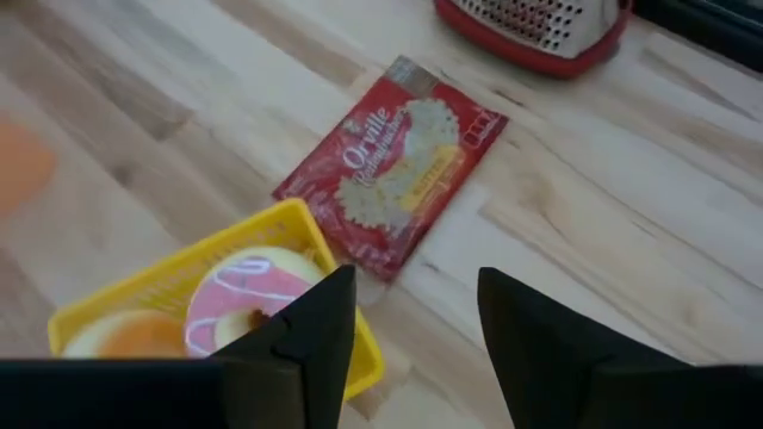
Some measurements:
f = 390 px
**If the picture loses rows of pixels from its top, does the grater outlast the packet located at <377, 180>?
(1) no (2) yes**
1

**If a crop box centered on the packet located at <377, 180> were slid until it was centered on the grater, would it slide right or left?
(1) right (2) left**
1

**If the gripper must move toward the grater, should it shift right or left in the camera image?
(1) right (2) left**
1

